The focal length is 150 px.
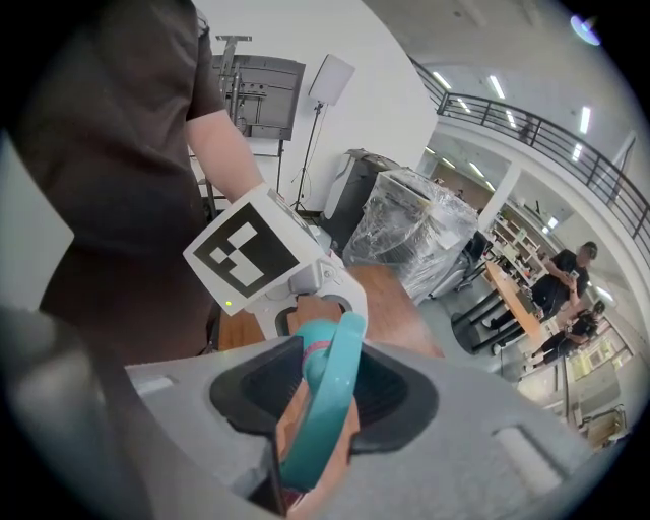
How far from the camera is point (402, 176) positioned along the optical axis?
2.452 ft

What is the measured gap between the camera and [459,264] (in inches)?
43.81

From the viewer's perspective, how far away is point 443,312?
1.456 metres

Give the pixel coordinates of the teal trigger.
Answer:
[328,401]

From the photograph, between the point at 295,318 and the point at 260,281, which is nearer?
the point at 260,281

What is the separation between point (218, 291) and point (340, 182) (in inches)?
66.26

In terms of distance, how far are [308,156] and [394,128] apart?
120.5cm

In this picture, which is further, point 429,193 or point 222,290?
point 429,193

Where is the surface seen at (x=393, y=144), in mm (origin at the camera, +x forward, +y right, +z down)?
(1664, 890, -1546)

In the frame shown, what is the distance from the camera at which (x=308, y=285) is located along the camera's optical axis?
11.5 centimetres

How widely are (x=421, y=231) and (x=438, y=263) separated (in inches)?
10.20

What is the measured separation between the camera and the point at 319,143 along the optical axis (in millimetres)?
1401

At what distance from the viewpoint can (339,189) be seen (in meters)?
1.556

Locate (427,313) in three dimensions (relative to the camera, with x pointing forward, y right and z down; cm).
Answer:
(139.2, 104.8, 55.3)

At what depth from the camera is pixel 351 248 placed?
1.113 metres

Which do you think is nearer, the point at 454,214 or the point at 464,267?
the point at 454,214

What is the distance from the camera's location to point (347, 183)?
4.634 feet
